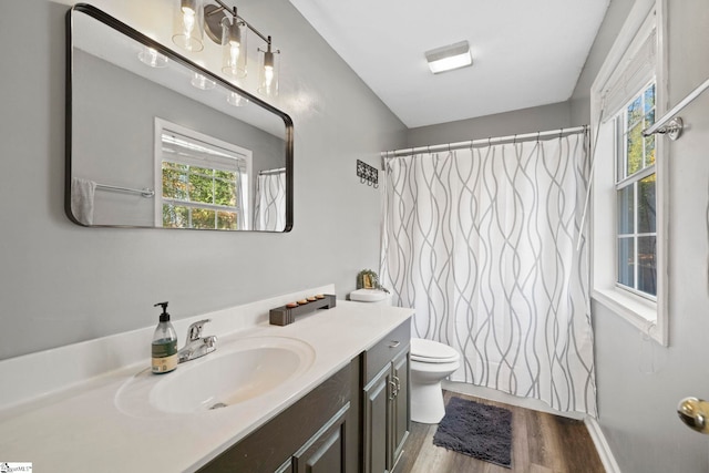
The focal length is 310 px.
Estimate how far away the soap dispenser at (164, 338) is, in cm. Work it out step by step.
Edge pixels: (165, 301), (164, 373)
Actual span ≈ 21.1 cm
Span in pixels = √((165 - 164)² + (373 - 301)²) = 72 px
Depth = focal length × actual span / span in pixels = 310 × 21.1 / 72 = 90.8 cm
